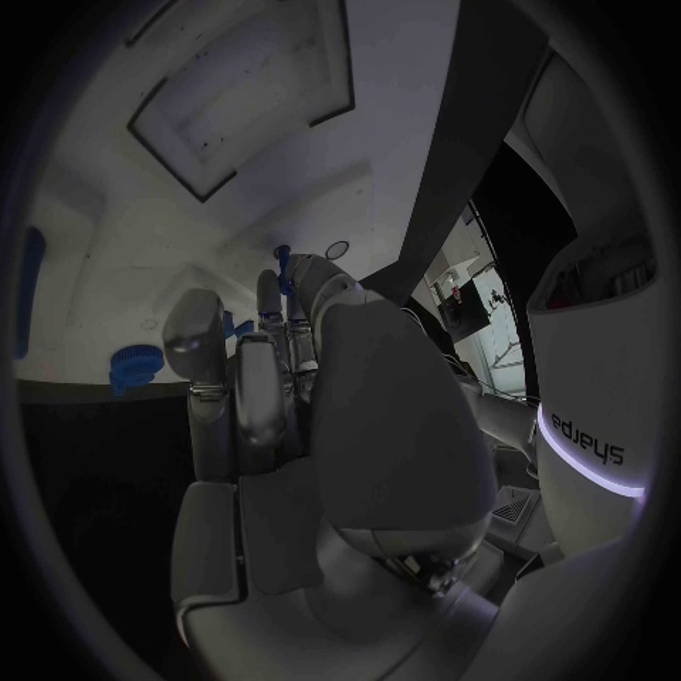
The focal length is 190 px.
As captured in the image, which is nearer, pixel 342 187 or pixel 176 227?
pixel 176 227

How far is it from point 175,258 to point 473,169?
0.26 meters

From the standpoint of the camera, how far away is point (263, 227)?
0.10m

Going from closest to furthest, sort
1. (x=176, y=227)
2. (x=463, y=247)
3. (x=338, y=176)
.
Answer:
(x=176, y=227) → (x=338, y=176) → (x=463, y=247)

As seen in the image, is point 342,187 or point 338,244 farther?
point 338,244

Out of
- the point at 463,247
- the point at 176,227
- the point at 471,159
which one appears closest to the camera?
the point at 176,227

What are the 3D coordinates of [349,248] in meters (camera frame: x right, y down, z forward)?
(0.013, -0.067, 0.167)

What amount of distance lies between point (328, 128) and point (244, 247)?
0.07m

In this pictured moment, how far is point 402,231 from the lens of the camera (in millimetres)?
192

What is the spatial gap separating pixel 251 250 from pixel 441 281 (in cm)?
174.7

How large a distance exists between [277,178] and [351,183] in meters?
0.04

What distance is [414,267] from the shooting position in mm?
324

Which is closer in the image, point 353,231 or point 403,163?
point 403,163

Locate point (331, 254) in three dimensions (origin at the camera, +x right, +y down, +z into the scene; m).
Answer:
(-0.004, -0.060, 0.161)

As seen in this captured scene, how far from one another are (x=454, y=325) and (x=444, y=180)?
1.84m

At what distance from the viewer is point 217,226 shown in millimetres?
90

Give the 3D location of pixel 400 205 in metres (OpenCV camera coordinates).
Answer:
(0.058, -0.097, 0.148)

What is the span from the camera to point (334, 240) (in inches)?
5.74

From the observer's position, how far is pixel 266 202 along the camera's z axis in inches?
3.68

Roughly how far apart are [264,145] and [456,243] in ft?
5.71

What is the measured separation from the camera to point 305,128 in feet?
0.20

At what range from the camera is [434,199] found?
0.522 feet

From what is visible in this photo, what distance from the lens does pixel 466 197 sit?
0.577ft
